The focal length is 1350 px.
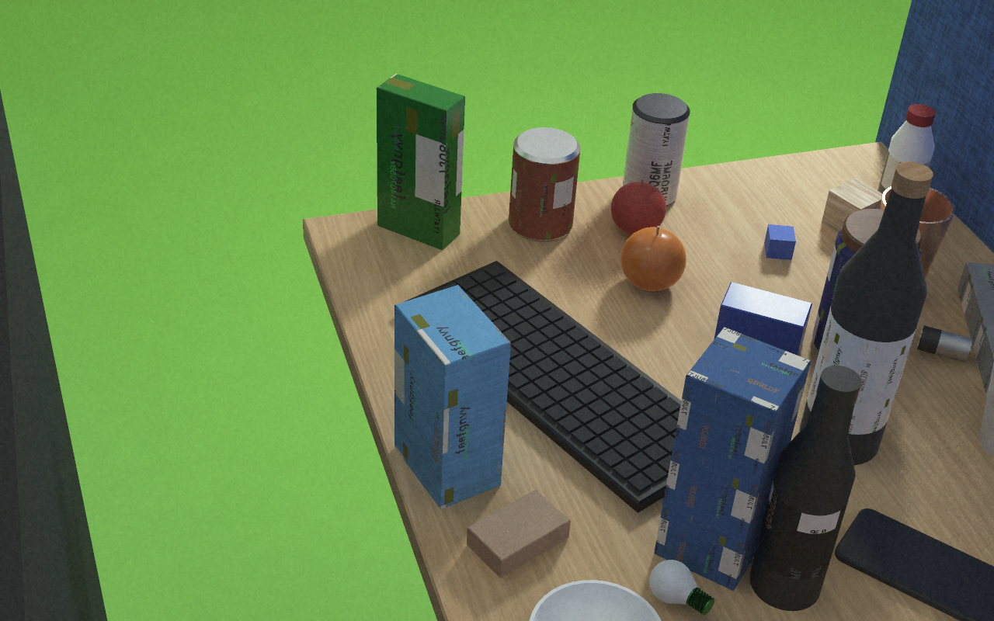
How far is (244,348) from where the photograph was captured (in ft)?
8.66

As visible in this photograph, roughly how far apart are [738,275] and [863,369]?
0.32 m

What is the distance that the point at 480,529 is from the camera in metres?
1.15

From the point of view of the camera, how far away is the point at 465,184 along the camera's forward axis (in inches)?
123.76

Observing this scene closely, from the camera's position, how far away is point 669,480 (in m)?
1.11

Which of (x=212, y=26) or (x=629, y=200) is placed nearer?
(x=629, y=200)

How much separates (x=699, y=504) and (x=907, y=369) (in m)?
0.39

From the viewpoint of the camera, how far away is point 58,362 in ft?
8.47

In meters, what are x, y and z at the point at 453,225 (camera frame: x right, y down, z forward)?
(-0.049, -0.095, 1.501)

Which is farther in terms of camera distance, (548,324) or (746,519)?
(548,324)

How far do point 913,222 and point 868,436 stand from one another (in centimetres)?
22.5

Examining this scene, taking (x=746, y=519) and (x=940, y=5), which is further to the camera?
(x=940, y=5)

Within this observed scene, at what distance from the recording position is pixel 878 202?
1.54m

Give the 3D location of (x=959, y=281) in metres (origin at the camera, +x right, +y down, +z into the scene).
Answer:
(0.516, -0.033, 1.503)

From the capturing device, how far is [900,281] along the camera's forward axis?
1.14 metres

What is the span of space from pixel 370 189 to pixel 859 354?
2046 mm

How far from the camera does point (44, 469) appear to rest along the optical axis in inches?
44.64
